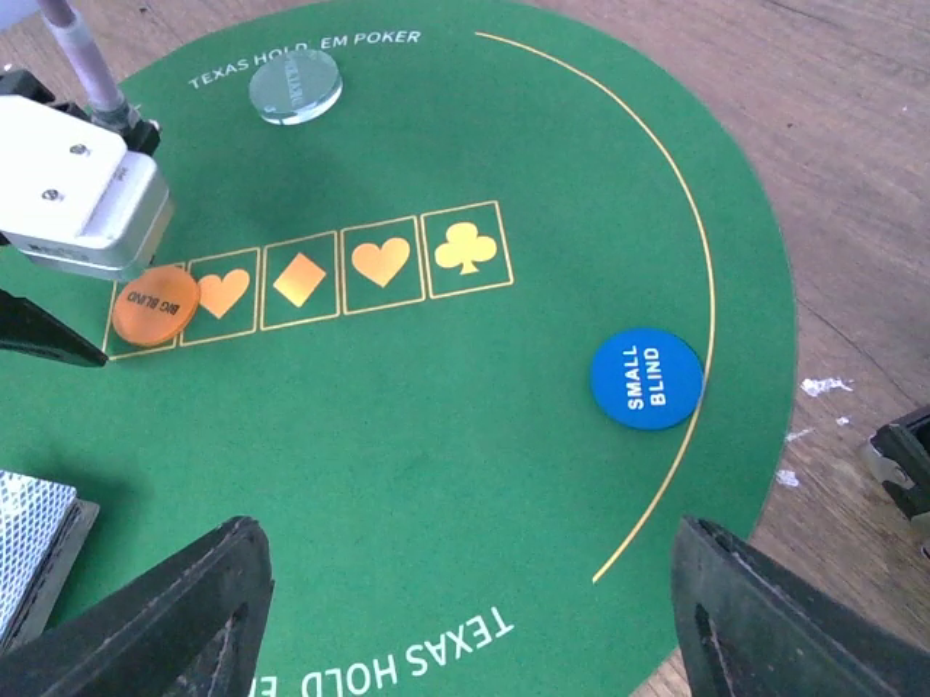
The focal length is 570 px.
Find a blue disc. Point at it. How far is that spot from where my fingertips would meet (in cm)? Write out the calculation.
Where the fingertips would meet: at (471, 553), depth ≈ 9.5 cm
Blue disc: at (647, 373), depth ≈ 25.4 cm
Forward = object depth − fingertip depth = 25.4 − 9.5 = 15.9 cm
Right of the fingertips ≈ 8.2 cm
Down from the fingertips ≈ -2.3 cm
Distance = √(forward² + right² + down²) = √(15.9² + 8.2² + (-2.3)²) = 18.0 cm
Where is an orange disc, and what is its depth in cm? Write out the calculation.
Pixel: (156, 305)
Edges: (124, 338), (187, 274)
Size in pixels = √((187 − 124)² + (338 − 274)²) = 90 px
Physical size ≈ 4.8 cm
Depth = focal length × physical size / size in pixels = 570 × 4.8 / 90 = 30.4 cm
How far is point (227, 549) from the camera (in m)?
0.078
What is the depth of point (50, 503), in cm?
23.9
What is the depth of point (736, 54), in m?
0.340
